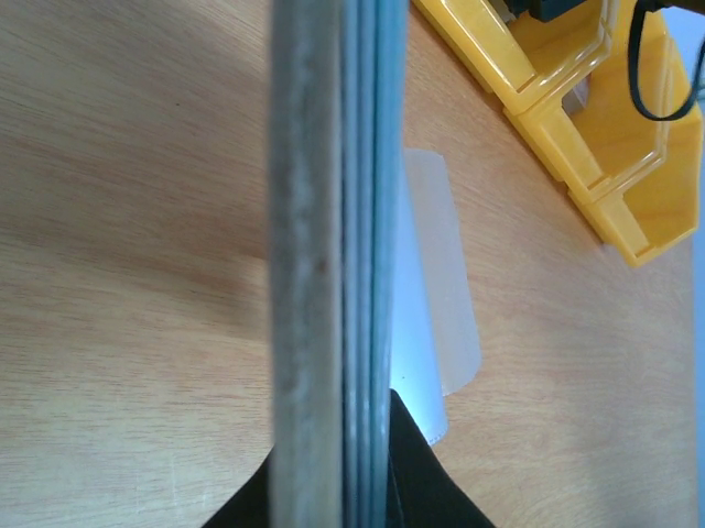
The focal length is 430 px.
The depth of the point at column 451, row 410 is 28.1 cm.
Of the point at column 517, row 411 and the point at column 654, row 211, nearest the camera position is the point at column 517, row 411.
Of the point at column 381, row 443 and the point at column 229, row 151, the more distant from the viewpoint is the point at column 229, row 151.
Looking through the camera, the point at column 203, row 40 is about 19.1 cm away.
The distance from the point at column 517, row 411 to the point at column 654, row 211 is 27.2 cm.
